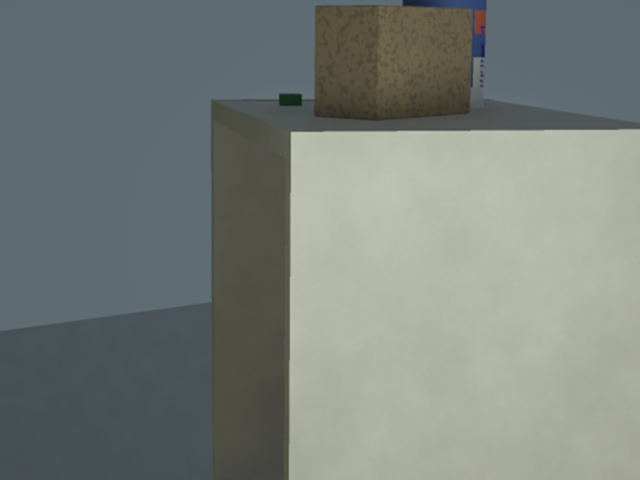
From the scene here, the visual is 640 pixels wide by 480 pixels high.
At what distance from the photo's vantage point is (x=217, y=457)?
1.047 meters

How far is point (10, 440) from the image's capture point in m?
4.132

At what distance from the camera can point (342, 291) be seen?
71.0cm

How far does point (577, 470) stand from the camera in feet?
2.487

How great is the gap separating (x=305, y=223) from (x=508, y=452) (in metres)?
0.184

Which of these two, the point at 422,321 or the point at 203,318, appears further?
the point at 203,318

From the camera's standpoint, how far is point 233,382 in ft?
3.412

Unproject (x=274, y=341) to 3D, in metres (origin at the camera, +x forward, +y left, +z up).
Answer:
(1.042, 0.037, -0.082)

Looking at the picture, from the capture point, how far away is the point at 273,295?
1.035 m

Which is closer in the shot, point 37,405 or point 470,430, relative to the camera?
point 470,430

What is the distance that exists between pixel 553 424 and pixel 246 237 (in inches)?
13.91

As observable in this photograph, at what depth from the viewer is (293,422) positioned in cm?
71.6

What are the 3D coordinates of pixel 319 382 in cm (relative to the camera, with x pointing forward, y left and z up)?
(71.6, 0.0, -7.9)

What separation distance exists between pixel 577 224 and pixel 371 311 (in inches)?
5.09

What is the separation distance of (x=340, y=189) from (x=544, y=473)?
21.1 centimetres

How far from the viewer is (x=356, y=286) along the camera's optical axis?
0.711 m

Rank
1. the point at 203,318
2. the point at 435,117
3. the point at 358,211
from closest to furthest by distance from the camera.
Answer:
the point at 358,211, the point at 435,117, the point at 203,318

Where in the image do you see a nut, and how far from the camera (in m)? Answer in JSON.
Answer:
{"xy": [290, 99], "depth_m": 0.939}
